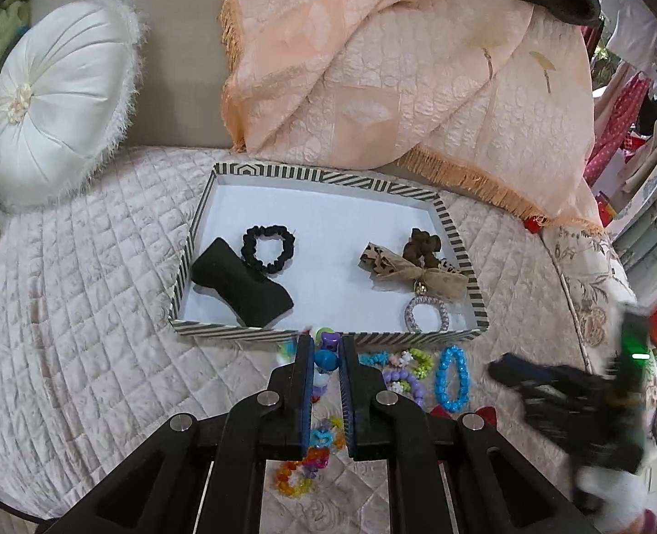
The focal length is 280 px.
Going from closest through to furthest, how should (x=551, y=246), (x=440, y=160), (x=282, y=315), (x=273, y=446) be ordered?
1. (x=273, y=446)
2. (x=282, y=315)
3. (x=440, y=160)
4. (x=551, y=246)

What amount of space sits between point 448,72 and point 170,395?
1.738ft

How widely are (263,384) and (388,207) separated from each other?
296 millimetres

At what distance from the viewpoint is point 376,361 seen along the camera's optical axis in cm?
25.6

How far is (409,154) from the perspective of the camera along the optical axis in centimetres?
42.1

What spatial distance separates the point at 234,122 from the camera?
374 mm

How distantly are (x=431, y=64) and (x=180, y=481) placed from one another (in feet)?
1.603

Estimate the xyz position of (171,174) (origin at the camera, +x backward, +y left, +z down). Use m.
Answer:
(-0.367, 0.239, -0.143)

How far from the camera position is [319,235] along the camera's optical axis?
340 millimetres

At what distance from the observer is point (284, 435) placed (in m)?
0.064

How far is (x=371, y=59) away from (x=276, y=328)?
1.263ft

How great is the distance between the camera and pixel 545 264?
460 millimetres

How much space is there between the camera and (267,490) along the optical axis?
0.554 feet

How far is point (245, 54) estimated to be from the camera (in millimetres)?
299

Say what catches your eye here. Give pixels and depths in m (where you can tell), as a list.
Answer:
- striped tray (327,257): 0.323 m
- quilt (76,308)

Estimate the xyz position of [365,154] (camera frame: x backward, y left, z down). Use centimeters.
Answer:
(-41.5, -5.8, -17.6)

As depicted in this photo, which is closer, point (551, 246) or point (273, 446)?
point (273, 446)

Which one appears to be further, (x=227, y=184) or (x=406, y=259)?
(x=227, y=184)
